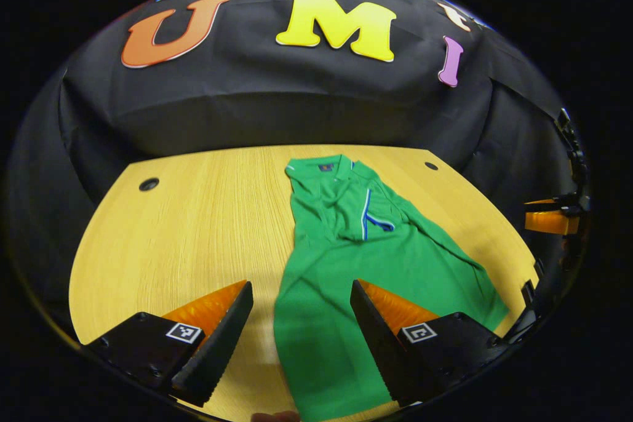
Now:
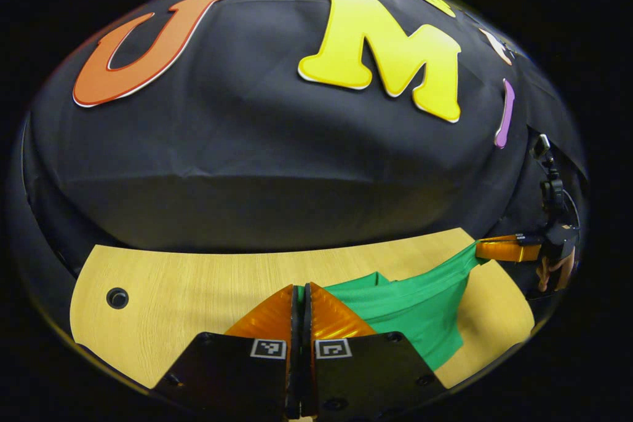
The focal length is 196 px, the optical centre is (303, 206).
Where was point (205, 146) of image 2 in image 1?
[227, 78]
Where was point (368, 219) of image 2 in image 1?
[332, 123]
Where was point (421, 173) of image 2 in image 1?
[366, 93]
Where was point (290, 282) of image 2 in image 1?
[278, 162]
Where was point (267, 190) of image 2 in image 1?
[262, 100]
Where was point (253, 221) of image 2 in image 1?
[254, 122]
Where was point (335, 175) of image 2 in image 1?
[302, 91]
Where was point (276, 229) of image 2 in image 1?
[268, 128]
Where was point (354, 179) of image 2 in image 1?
[315, 93]
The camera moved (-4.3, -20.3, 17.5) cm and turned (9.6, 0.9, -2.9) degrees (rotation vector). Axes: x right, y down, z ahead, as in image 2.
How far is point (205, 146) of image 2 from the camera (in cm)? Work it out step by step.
In image 1: (227, 78)
Lens distortion: too large to triangulate
Estimated depth ≈ 22.3 cm
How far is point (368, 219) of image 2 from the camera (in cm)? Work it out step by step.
In image 1: (332, 123)
Lens distortion: too large to triangulate
Estimated depth ≈ 36.9 cm
